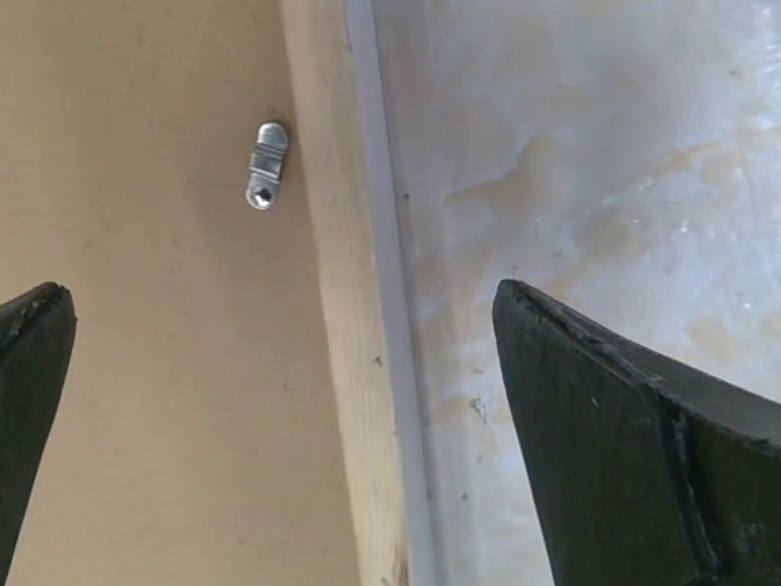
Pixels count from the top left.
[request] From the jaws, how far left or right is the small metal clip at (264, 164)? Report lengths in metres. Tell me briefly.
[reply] Best guess: 0.006 m left.
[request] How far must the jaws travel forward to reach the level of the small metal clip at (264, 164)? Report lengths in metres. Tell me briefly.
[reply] That'd be 0.047 m.
